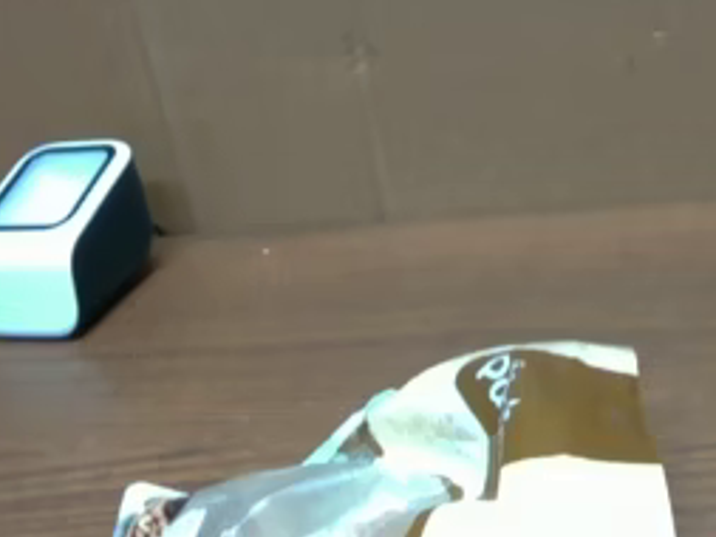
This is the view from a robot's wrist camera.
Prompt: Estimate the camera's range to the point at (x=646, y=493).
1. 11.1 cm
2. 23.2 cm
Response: 2

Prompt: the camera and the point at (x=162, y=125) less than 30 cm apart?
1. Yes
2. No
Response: 2

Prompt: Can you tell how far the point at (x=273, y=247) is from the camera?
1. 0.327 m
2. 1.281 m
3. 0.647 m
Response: 3

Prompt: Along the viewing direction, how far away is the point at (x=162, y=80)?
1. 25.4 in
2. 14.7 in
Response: 1

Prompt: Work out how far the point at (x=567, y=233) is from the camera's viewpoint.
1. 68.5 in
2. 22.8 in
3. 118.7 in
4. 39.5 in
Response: 2

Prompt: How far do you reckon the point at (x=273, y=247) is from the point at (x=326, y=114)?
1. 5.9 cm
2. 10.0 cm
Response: 2

